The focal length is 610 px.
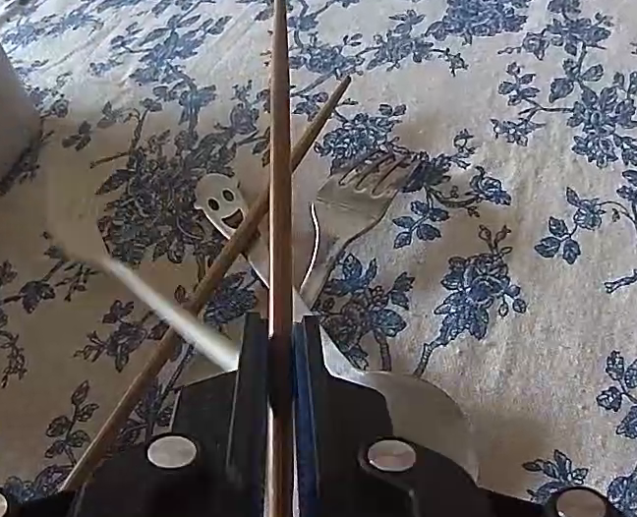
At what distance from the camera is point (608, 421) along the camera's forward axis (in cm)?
16.8

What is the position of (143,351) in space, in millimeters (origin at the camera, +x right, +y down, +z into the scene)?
(-62, 34, 209)

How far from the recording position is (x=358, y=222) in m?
0.23

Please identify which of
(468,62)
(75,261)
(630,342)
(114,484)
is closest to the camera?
(114,484)

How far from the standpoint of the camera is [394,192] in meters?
0.23

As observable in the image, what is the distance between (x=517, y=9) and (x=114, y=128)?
0.729 ft

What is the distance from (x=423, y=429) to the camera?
16.8 centimetres

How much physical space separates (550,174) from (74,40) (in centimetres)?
29.4

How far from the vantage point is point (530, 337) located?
0.19 m

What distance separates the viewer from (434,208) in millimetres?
226

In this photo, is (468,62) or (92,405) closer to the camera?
(92,405)

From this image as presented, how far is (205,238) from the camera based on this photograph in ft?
0.77

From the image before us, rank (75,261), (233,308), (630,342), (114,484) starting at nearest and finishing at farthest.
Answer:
1. (114,484)
2. (630,342)
3. (233,308)
4. (75,261)

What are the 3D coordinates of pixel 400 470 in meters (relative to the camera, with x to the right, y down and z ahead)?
(0.012, 0.030, 0.080)

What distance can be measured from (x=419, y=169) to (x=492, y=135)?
0.04 metres

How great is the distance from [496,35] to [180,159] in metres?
0.17

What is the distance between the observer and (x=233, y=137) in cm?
26.6

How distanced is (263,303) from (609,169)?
0.481ft

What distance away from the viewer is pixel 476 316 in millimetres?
198

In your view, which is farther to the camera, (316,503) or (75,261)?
(75,261)

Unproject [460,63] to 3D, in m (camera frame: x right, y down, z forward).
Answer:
(0.069, -0.092, 0.274)

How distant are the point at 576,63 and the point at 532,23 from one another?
0.04 m

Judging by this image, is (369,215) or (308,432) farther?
(369,215)
